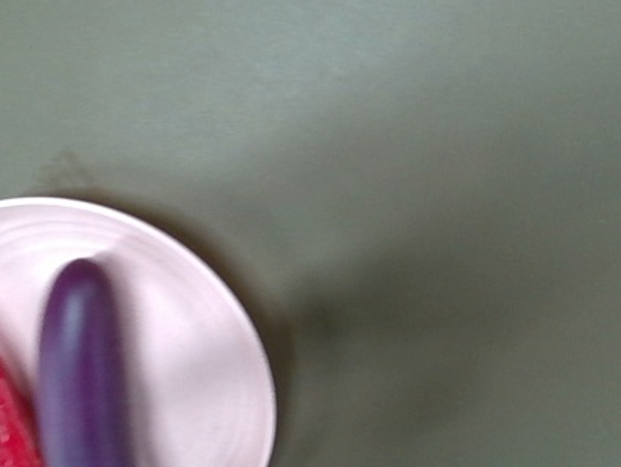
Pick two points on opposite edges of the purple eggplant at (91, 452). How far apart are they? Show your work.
True size: about 3.9 cm
Opposite edges: (45, 460), (131, 446)
Apparent size = sqrt((131 - 45)^2 + (460 - 446)^2) = 87 px
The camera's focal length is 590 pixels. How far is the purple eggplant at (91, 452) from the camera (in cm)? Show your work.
Depth = focal length * true size / apparent size = 590 * 3.9 / 87 = 26.4 cm
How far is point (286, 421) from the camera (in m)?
0.303
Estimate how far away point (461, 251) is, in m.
0.275
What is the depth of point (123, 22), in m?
0.253
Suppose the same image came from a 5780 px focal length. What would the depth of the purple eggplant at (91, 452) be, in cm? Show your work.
Depth = focal length * true size / apparent size = 5780 * 3.9 / 87 = 259.1 cm
